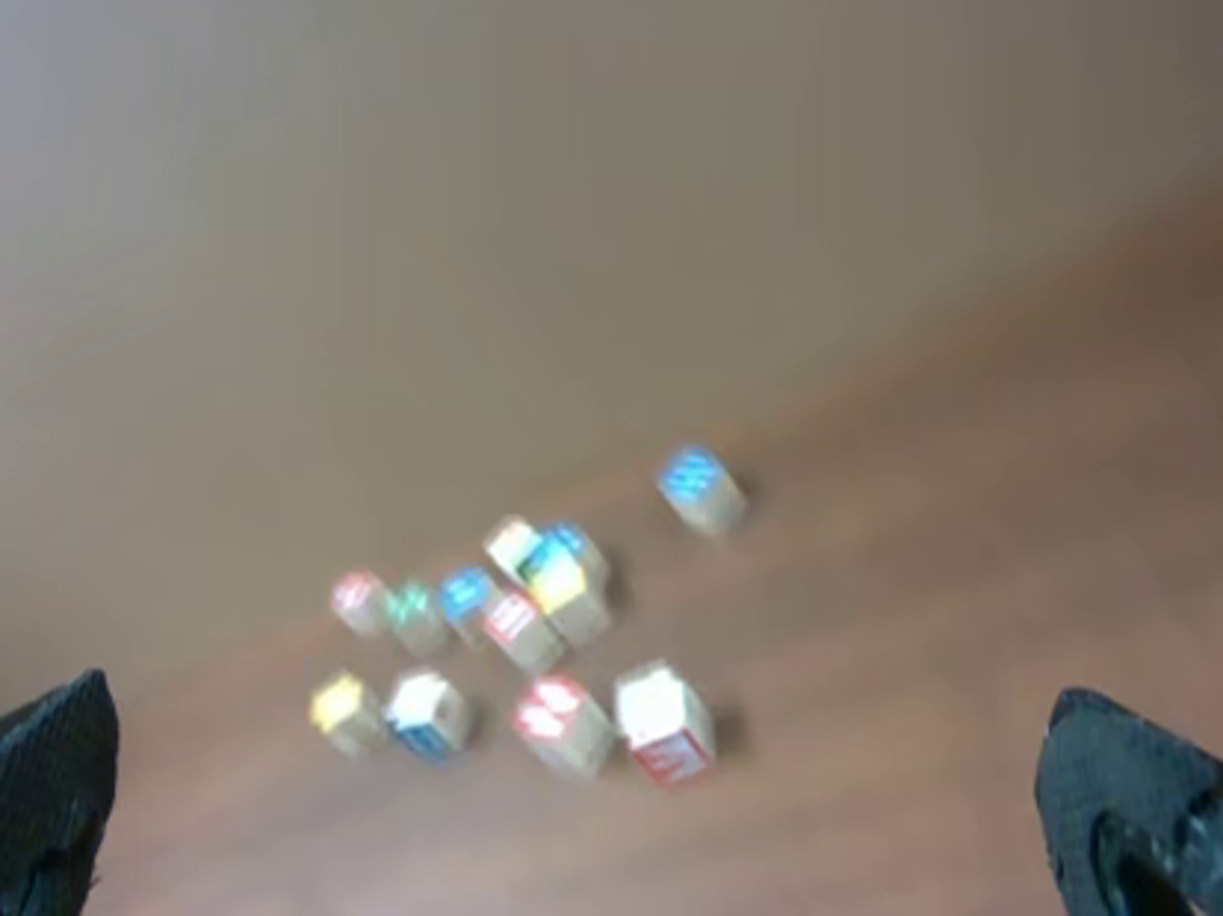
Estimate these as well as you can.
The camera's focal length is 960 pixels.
### If the robot finishes with the red-faced cube at (663, 713) and moves on to the cream cube at (347, 719), is its sideways motion in the image to the left or right?
left

### Going sideways from the right border of the picture to the blue-faced cube at (695, 483), would the path cross the cream cube at (347, 719)'s horizontal position?
no

